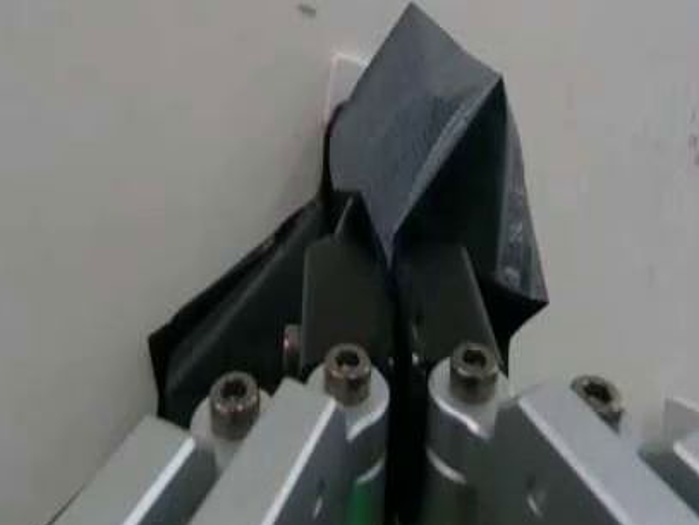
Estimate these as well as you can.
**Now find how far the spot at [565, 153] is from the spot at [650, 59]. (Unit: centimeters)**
Approximately 15.7 centimeters.

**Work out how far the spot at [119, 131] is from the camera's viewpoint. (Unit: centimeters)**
Looks like 38.5 centimeters.

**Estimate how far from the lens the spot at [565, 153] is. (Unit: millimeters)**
That's 603 millimeters.

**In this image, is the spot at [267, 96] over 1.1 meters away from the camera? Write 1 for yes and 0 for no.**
0

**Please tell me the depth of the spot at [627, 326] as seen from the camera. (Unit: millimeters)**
It's roughly 683 millimeters from the lens.

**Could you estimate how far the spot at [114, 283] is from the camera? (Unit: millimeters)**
I'd estimate 396 millimeters.

